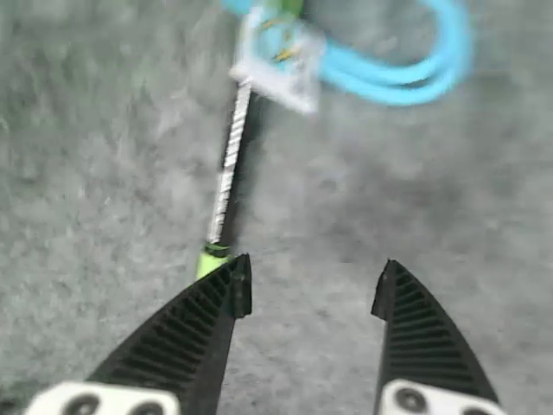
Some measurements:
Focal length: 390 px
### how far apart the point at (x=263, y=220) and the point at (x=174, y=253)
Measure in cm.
~4.1 centimetres

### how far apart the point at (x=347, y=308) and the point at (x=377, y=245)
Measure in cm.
~3.2 centimetres

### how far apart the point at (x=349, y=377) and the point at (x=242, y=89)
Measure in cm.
~13.7 centimetres

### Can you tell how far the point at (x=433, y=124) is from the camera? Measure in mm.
~150 millimetres

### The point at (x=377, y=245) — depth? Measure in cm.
~16.2 centimetres

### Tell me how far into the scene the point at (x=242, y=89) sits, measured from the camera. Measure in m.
~0.147 metres

